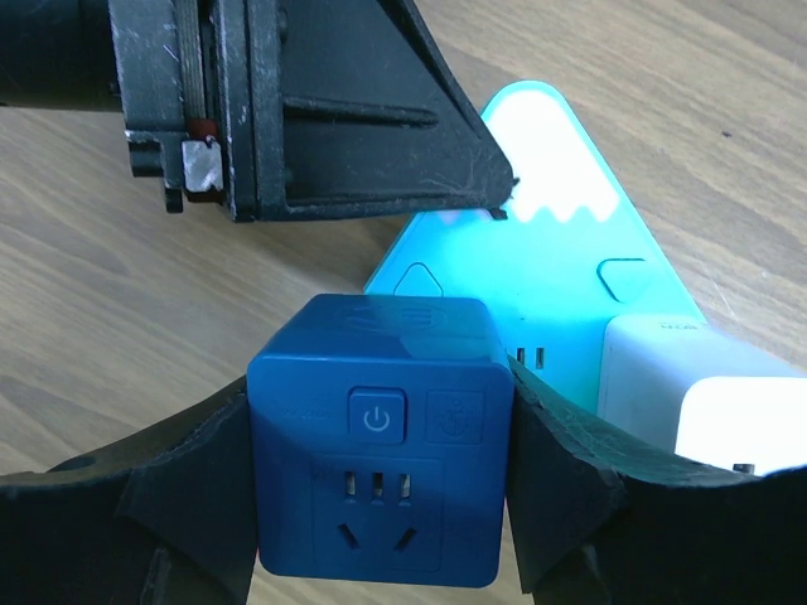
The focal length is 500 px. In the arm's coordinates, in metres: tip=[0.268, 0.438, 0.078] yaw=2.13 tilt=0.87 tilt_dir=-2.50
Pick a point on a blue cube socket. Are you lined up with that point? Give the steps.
Blue cube socket: pixel (380, 441)
Where the gripper would land, going straight down: (388, 370)
Gap right in the image ≈ 0.004 m
Gap up in the image ≈ -0.009 m
Image right, in the arm's axes = (cos(yaw), sin(yaw)) = (cos(2.13), sin(2.13)) = (-0.531, 0.848)
Image up, in the arm's axes = (-sin(yaw), cos(yaw)) = (-0.848, -0.531)
Move = gap right · image right + gap up · image up = 0.004 · (-0.531, 0.848) + (-0.009) · (-0.848, -0.531) = (0.006, 0.008) m
Target = tip + move = (0.268, 0.438) + (0.006, 0.008) = (0.274, 0.446) m
Length of the move = √(0.006² + 0.008²) = 0.010 m
Lined up (within 0.02 m)? 0.010 < 0.02, so yes
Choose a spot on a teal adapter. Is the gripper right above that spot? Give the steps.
Teal adapter: pixel (555, 252)
Where the gripper would land, going straight down: (388, 370)
Gap right in the image ≈ 0.052 m
Gap up in the image ≈ 0.036 m
Image right, in the arm's axes = (cos(yaw), sin(yaw)) = (cos(2.13), sin(2.13)) = (-0.531, 0.848)
Image up, in the arm's axes = (-sin(yaw), cos(yaw)) = (-0.848, -0.531)
Move = gap right · image right + gap up · image up = 0.052 · (-0.531, 0.848) + 0.036 · (-0.848, -0.531) = (-0.058, 0.025) m
Target = tip + move = (0.268, 0.438) + (-0.058, 0.025) = (0.210, 0.463) m
Length of the move = √((-0.058)² + 0.025²) = 0.063 m
Lined up (within 0.02 m)? 0.063 ≥ 0.02, so no
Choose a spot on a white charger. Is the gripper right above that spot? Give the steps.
White charger: pixel (694, 392)
Where the gripper would land, going straight down: (388, 370)
Gap right in the image ≈ 0.072 m
Gap up in the image ≈ 0.000 m
Image right, in the arm's axes = (cos(yaw), sin(yaw)) = (cos(2.13), sin(2.13)) = (-0.531, 0.848)
Image up, in the arm's axes = (-sin(yaw), cos(yaw)) = (-0.848, -0.531)
Move = gap right · image right + gap up · image up = 0.072 · (-0.531, 0.848) + 0.000 · (-0.848, -0.531) = (-0.038, 0.061) m
Target = tip + move = (0.268, 0.438) + (-0.038, 0.061) = (0.230, 0.499) m
Length of the move = √((-0.038)² + 0.061²) = 0.072 m
Lined up (within 0.02 m)? 0.072 ≥ 0.02, so no
